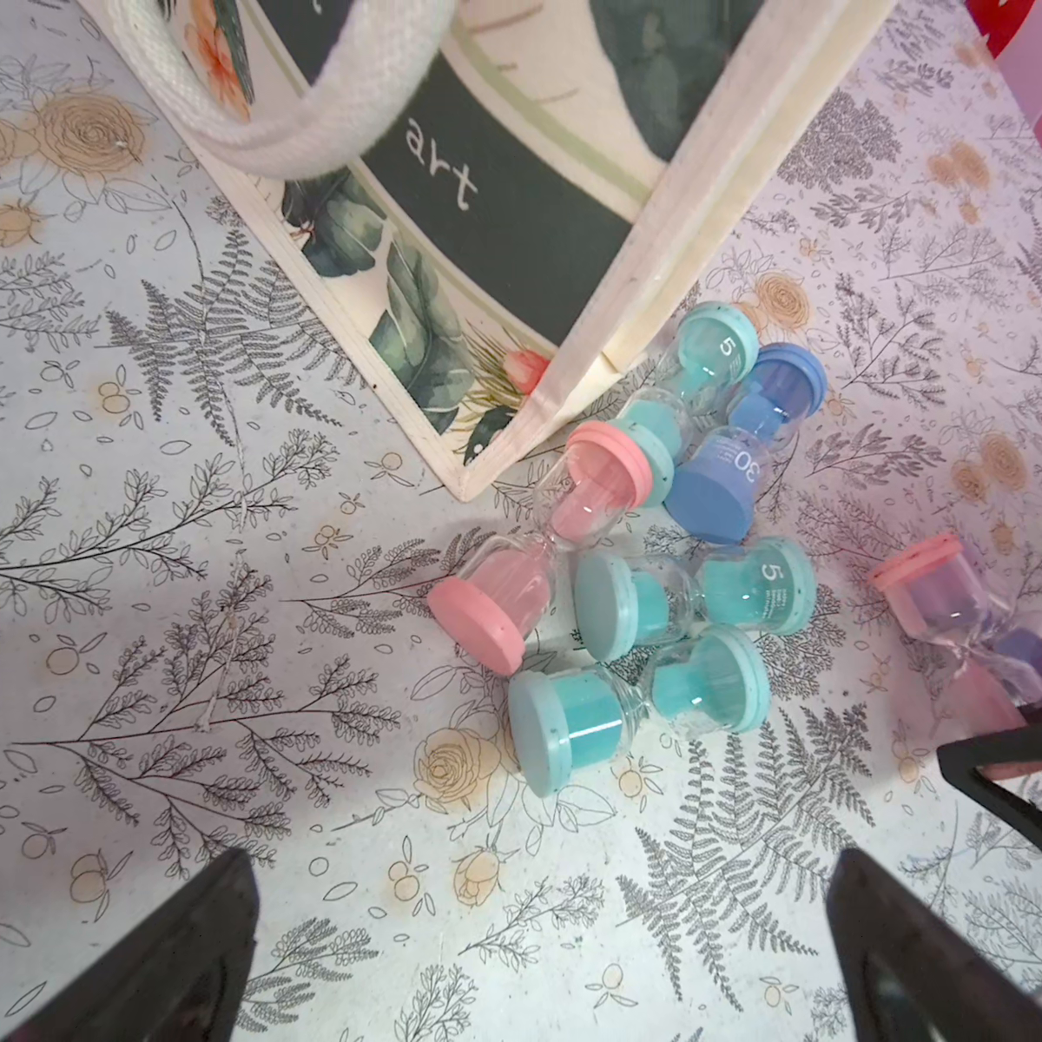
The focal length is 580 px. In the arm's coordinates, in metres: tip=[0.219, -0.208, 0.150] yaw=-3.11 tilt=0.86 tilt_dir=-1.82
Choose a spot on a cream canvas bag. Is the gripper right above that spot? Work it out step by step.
Cream canvas bag: at (549, 181)
Going straight down, the gripper lands at: (433, 810)
Offset right in the picture ≈ 0.002 m
Offset up in the picture ≈ 0.149 m
Picture right, in the arm's axes = (cos(yaw), sin(yaw)) = (cos(-3.11), sin(-3.11)) = (-1.000, -0.032)
Picture up, in the arm's axes = (-sin(yaw), cos(yaw)) = (0.032, -1.000)
Move = offset right · picture right + offset up · picture up = 0.002 · (-1.000, -0.032) + 0.149 · (0.032, -1.000) = (0.003, -0.149) m
New position = tip + move = (0.219, -0.208) + (0.003, -0.149) = (0.222, -0.357) m
Distance to move = √(0.003² + (-0.149)²) = 0.149 m
Lined up (within 0.02 m)? 0.149 ≥ 0.02, so no
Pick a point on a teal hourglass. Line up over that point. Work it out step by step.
Teal hourglass: at (629, 707)
Going straight down, the gripper lands at: (433, 810)
Offset right in the picture ≈ 0.068 m
Offset up in the picture ≈ 0.035 m
Picture right, in the arm's axes = (cos(yaw), sin(yaw)) = (cos(-3.11), sin(-3.11)) = (-1.000, -0.032)
Picture up, in the arm's axes = (-sin(yaw), cos(yaw)) = (0.032, -1.000)
Move = offset right · picture right + offset up · picture up = 0.068 · (-1.000, -0.032) + 0.035 · (0.032, -1.000) = (-0.067, -0.037) m
New position = tip + move = (0.219, -0.208) + (-0.067, -0.037) = (0.152, -0.245) m
Distance to move = √((-0.067)² + (-0.037)²) = 0.077 m
Lined up already (within 0.02 m)? 0.077 ≥ 0.02, so no
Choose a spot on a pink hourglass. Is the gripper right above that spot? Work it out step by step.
Pink hourglass: at (928, 594)
Going straight down, the gripper lands at: (433, 810)
Offset right in the picture ≈ 0.236 m
Offset up in the picture ≈ 0.091 m
Picture right, in the arm's axes = (cos(yaw), sin(yaw)) = (cos(-3.11), sin(-3.11)) = (-1.000, -0.032)
Picture up, in the arm's axes = (-sin(yaw), cos(yaw)) = (0.032, -1.000)
Move = offset right · picture right + offset up · picture up = 0.236 · (-1.000, -0.032) + 0.091 · (0.032, -1.000) = (-0.233, -0.099) m
New position = tip + move = (0.219, -0.208) + (-0.233, -0.099) = (-0.014, -0.307) m
Distance to move = √((-0.233)² + (-0.099)²) = 0.253 m
Lined up (within 0.02 m)? 0.253 ≥ 0.02, so no
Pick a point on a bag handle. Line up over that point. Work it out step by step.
Bag handle: at (337, 126)
Going straight down, the gripper lands at: (433, 810)
Offset right in the picture ≈ -0.048 m
Offset up in the picture ≈ 0.134 m
Picture right, in the arm's axes = (cos(yaw), sin(yaw)) = (cos(-3.11), sin(-3.11)) = (-1.000, -0.032)
Picture up, in the arm's axes = (-sin(yaw), cos(yaw)) = (0.032, -1.000)
Move = offset right · picture right + offset up · picture up = -0.048 · (-1.000, -0.032) + 0.134 · (0.032, -1.000) = (0.052, -0.132) m
New position = tip + move = (0.219, -0.208) + (0.052, -0.132) = (0.271, -0.340) m
Distance to move = √(0.052² + (-0.132)²) = 0.142 m
Lined up already (within 0.02 m)? 0.142 ≥ 0.02, so no
